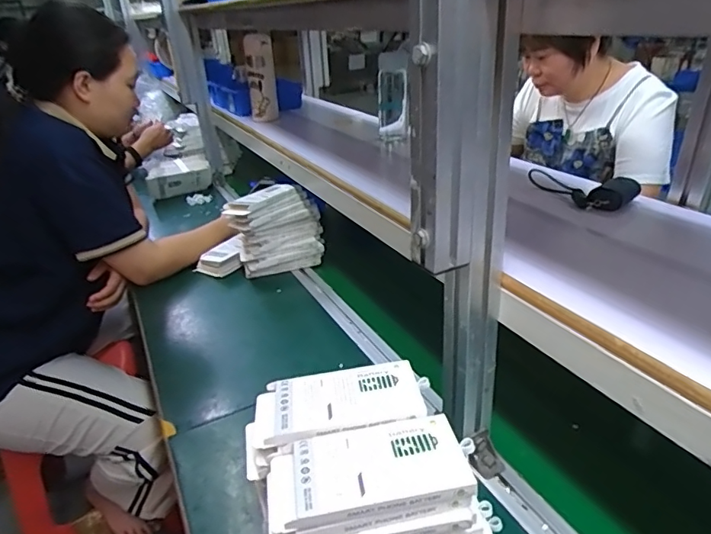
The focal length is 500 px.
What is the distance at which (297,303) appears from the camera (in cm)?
90.2

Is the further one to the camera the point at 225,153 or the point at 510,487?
the point at 225,153

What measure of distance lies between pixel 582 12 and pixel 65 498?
1.485m

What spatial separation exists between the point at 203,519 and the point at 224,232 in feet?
2.081

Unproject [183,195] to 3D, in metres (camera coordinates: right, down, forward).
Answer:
(-0.471, -0.195, 1.359)

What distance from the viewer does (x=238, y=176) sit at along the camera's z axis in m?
1.547

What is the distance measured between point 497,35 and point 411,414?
1.027ft

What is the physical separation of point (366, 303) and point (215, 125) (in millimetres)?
775

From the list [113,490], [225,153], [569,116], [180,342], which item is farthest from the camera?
[225,153]

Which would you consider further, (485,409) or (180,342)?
(180,342)

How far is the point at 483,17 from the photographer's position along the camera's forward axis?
36.5cm

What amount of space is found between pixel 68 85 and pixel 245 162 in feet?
2.398

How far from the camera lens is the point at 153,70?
1.962 m

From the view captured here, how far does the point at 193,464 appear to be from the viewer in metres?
0.579

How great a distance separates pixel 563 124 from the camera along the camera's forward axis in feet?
3.882

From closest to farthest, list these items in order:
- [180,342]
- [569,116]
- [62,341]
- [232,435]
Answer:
[232,435], [180,342], [62,341], [569,116]

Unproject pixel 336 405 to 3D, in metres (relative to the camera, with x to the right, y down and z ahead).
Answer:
(-0.017, 0.124, 0.445)

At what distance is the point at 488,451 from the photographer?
1.819ft

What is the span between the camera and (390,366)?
48.4 centimetres

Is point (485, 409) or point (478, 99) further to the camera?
point (485, 409)

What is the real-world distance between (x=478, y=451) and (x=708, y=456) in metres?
0.250

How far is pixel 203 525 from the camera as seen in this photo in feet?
1.668

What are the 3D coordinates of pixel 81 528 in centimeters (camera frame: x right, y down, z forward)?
(-61.4, 58.5, 111.5)
